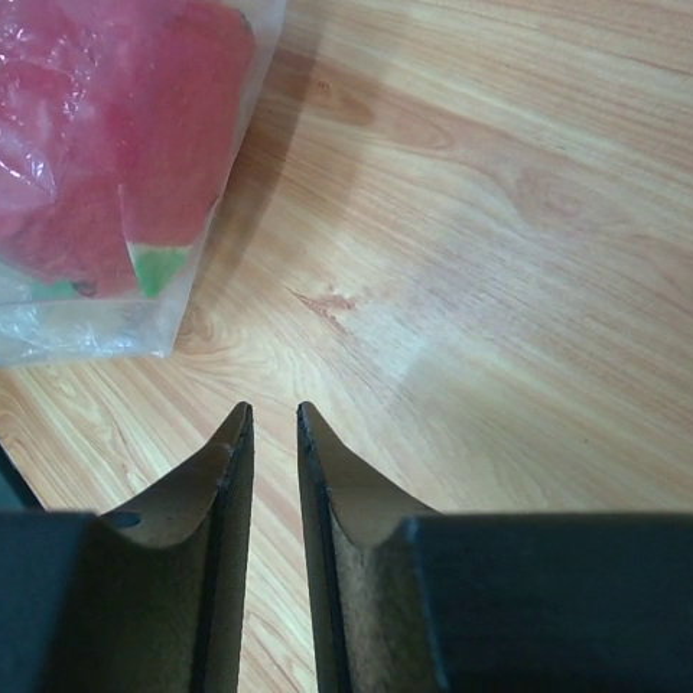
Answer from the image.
depth at the bag at (31,152) (cm) ... 15
the bag at (31,152) offset left or right (cm; positive means right) ... -7
